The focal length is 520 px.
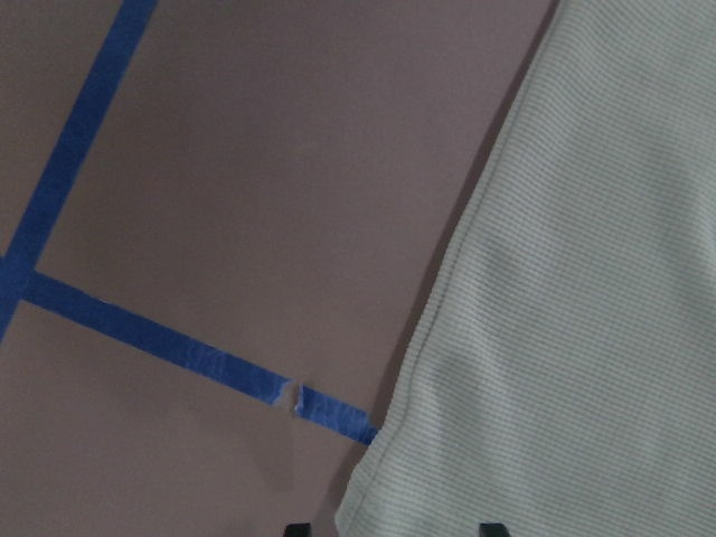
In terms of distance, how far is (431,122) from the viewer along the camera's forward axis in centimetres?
17.5

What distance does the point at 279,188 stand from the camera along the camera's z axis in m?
0.172

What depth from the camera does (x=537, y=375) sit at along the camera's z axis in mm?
179

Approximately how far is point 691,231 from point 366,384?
0.126 metres

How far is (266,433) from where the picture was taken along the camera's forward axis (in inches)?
6.79

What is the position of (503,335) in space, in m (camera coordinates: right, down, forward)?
(0.050, 0.022, 0.179)

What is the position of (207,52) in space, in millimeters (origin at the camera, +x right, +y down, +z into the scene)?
(-49, -72, 170)

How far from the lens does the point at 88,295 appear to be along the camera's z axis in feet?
0.551

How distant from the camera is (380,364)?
17.5 centimetres

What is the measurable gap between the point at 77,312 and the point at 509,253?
5.66 inches

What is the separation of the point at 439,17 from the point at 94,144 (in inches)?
4.77

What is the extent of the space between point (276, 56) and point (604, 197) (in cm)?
12.1

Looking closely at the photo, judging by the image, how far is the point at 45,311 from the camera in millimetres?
167

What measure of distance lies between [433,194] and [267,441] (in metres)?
0.099

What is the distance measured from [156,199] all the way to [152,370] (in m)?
0.056

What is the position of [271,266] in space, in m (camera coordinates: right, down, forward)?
(-0.029, -0.002, 0.172)

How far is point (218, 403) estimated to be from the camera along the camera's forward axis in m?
0.171

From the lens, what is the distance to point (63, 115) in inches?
6.59
